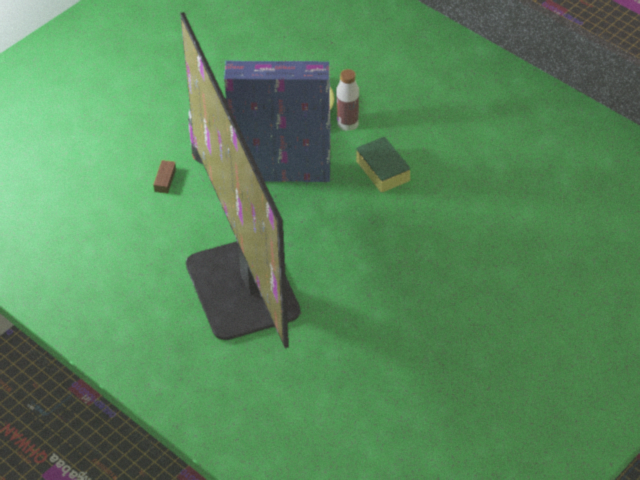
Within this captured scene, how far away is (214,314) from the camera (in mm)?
2967

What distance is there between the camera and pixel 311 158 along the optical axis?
3148 millimetres

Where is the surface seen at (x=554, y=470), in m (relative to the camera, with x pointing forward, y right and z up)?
(2.745, 0.402, -0.395)

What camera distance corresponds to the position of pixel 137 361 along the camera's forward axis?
2910mm

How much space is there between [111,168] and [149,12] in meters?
0.48

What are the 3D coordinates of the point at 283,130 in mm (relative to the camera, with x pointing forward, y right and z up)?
(3092, -70, 211)

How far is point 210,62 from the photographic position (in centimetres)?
343.5

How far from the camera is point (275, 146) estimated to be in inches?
123.05

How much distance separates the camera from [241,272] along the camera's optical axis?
118.75 inches

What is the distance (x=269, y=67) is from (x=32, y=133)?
584 millimetres

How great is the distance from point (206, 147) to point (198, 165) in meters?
0.29

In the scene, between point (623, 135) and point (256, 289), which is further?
point (623, 135)

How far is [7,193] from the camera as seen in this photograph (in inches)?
125.59

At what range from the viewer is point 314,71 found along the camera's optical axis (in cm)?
300.3

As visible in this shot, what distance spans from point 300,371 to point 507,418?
380 millimetres

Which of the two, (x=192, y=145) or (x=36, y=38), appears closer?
(x=192, y=145)

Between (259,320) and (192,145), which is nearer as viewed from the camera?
(259,320)
